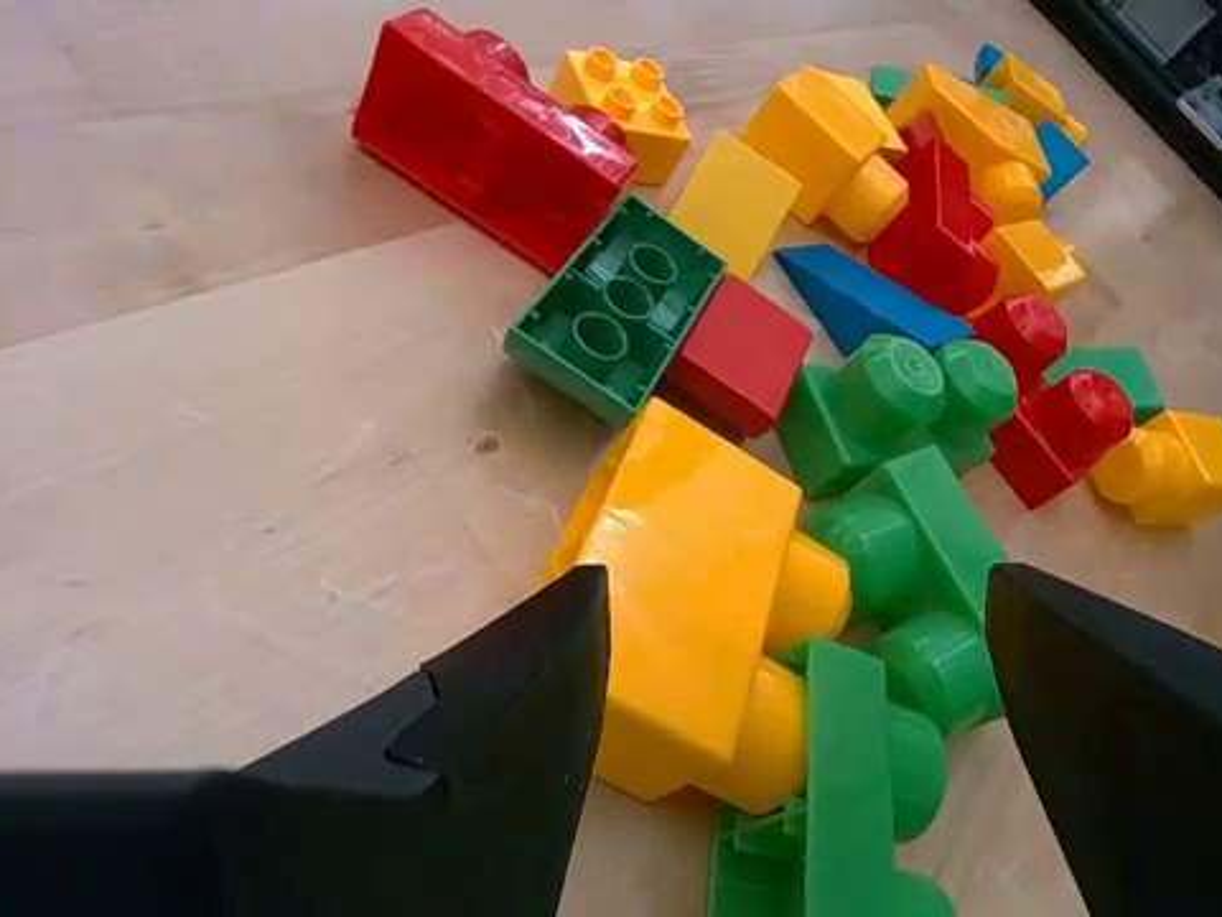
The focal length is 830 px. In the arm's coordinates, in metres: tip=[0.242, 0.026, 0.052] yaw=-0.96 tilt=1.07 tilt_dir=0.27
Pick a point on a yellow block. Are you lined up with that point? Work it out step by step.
Yellow block: pixel (696, 599)
Spot straight below the gripper: (658, 697)
Gap right in the image ~ 0.006 m
Gap up in the image ~ 0.019 m
Image right, in the arm's axes = (cos(yaw), sin(yaw)) = (cos(-0.96), sin(-0.96)) = (0.574, -0.819)
Image up, in the arm's axes = (-sin(yaw), cos(yaw)) = (0.819, 0.574)
Move = gap right * image right + gap up * image up = 0.006 * (0.574, -0.819) + 0.019 * (0.819, 0.574) = (0.019, 0.006) m
Goal = tip + move = (0.242, 0.026) + (0.019, 0.006) = (0.261, 0.032) m
Length of the move = sqrt(0.019**2 + 0.006**2) = 0.01992 m
Lined up (within 0.02 m)? 0.01992 < 0.02, so yes
